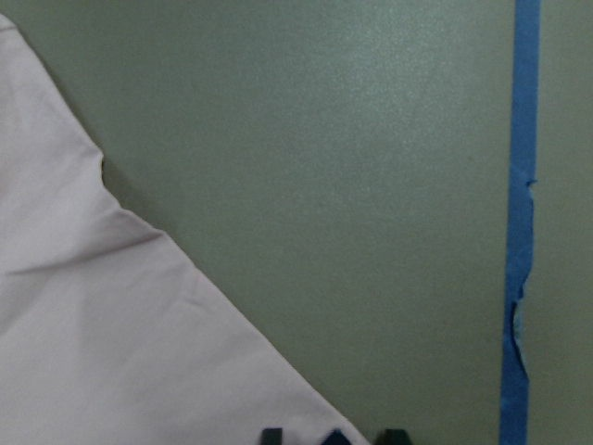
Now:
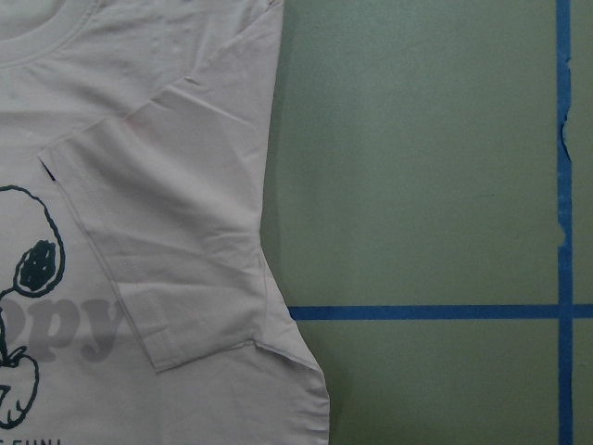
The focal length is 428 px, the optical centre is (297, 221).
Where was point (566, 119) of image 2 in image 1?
[521, 295]
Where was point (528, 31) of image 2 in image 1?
[462, 126]
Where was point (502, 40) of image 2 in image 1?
[413, 137]
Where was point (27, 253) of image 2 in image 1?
out of view
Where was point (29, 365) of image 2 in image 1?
out of view
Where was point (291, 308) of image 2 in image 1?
out of view
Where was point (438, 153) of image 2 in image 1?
[276, 338]
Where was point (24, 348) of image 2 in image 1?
out of view
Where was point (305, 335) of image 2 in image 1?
out of view
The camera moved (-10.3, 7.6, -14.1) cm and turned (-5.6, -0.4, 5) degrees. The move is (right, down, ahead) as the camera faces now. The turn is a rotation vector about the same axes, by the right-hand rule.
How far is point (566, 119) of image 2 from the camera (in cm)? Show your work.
In image 1: (521, 295)
Lens distortion: small
With the camera's turn undone = (521, 295) rotated by (5.6, 0.4, -5) degrees = (526, 233)
Disparity in y = 233 − 119 = 114 px
Pixels from centre = 233 − 221 = 12 px
Depth = (focal length × move down − pixels from centre × move ahead) ÷ disparity = (428 × 7.6 − 12 × (-14.1)) ÷ 114 = (3252.8 − (-169.2)) ÷ 114 = 3422 ÷ 114 = 30.0 cm
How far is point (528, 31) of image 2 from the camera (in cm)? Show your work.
In image 1: (462, 126)
Lens distortion: small
With the camera's turn undone = (462, 126) rotated by (5.6, 0.4, -5) degrees = (459, 66)
Disparity in x = 459 − 528 = -69 px
Pixels from centre = 459 − 297 = 162 px
Depth = (focal length × move right − pixels from centre × move ahead) ÷ disparity = (428 × (-10.3) − 162 × (-14.1)) ÷ (-69) = (-4408.4 − (-2284.2)) ÷ (-69) = -2124.2 ÷ (-69) = 30.8 cm
